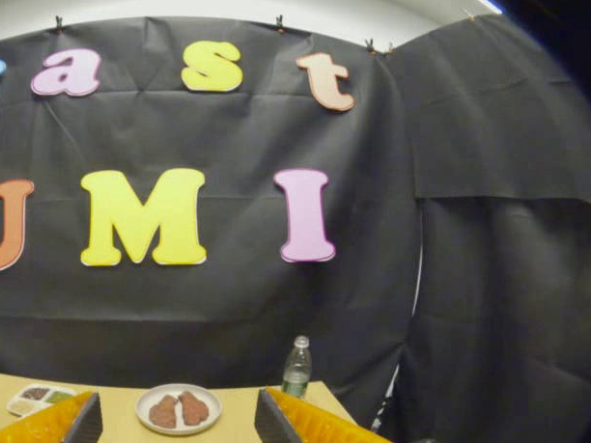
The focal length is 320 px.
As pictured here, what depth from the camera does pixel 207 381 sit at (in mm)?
768

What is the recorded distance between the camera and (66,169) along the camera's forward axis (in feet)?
2.250

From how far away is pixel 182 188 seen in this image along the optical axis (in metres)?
0.824

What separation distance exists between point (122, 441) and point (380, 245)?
0.974m

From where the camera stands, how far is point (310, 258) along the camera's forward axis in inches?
36.64

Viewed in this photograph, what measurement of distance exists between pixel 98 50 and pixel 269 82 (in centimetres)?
60.1

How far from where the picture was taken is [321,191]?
0.975m

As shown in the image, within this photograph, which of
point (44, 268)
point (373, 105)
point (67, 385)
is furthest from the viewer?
point (373, 105)

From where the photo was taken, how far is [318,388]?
2.406 feet

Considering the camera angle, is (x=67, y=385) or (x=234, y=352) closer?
(x=67, y=385)

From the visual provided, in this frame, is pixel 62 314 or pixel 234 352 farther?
pixel 234 352

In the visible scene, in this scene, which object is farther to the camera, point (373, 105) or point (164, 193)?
point (373, 105)

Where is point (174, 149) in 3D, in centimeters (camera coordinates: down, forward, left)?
(-24.9, 83.3, 33.1)

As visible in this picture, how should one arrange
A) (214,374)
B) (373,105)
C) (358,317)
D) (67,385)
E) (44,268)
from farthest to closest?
1. (373,105)
2. (358,317)
3. (214,374)
4. (44,268)
5. (67,385)

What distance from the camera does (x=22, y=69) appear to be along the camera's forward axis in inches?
24.66

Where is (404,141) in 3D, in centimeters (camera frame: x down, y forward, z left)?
(-36.5, 115.0, -45.9)

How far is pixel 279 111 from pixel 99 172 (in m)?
0.607

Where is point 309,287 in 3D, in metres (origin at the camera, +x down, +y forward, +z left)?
(0.218, 0.922, -0.047)

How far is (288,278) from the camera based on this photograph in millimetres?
896

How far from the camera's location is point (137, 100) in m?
0.803

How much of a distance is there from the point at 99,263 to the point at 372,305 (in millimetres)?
871

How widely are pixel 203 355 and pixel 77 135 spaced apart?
0.830 meters

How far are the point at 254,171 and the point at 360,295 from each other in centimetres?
55.4
